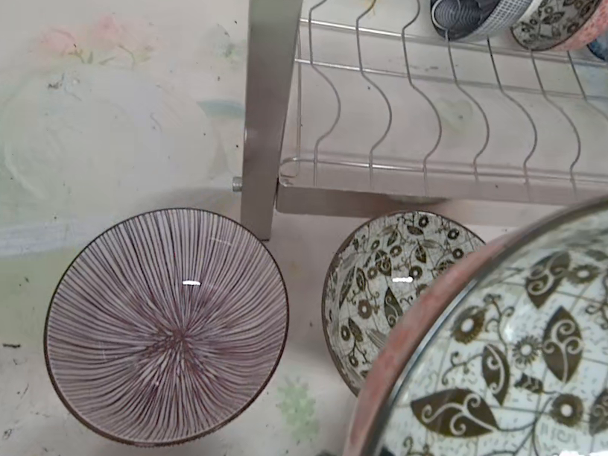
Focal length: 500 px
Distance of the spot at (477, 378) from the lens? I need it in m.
Roughly 0.133 m.
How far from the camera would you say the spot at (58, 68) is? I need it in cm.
Roughly 38.8 cm.
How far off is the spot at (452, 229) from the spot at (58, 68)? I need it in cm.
Roughly 30.6 cm.
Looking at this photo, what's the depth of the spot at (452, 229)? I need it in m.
Roughly 0.302 m.
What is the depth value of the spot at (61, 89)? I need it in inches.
Roughly 15.0 in.
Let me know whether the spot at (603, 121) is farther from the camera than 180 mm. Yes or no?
Yes.
